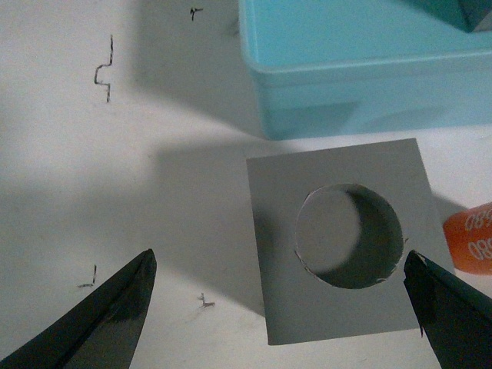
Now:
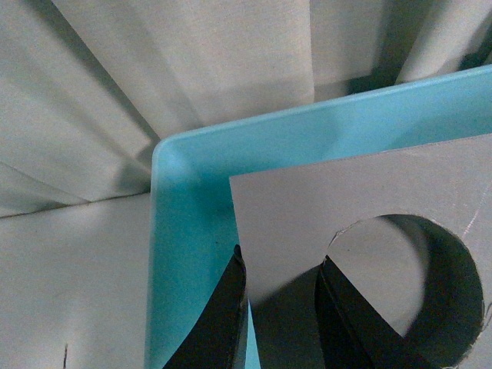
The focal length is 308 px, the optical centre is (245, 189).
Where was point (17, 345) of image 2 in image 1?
[66, 39]
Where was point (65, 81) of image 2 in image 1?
out of view
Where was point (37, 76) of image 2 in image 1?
out of view
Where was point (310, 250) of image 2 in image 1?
moved
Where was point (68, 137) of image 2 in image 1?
out of view
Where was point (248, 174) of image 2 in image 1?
moved
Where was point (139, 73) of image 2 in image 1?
out of view
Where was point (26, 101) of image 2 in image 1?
out of view
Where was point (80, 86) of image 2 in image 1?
out of view
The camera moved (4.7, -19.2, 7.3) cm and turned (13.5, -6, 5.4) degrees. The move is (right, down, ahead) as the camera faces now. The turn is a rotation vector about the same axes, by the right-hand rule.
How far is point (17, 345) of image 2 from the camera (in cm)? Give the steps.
Same point in image 1: (66, 39)
Lens distortion: small
With the camera's turn undone = (66, 39) rotated by (-13.5, 6, -5.4) degrees = (109, 140)
Disparity in y = 140 − 345 = -205 px
Pixels from centre = 140 − 189 = -49 px
Depth = (focal length × move down − pixels from centre × move ahead) / disparity = (308 × (-19.2) − (-49) × 7.3) / (-205) = (-5913.6 − (-357.7)) / (-205) = -5555.9 / (-205) = 27.1 cm
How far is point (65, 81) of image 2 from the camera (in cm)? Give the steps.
Same point in image 1: out of view, so can't triangulate
Depth ≈ 17.4 cm
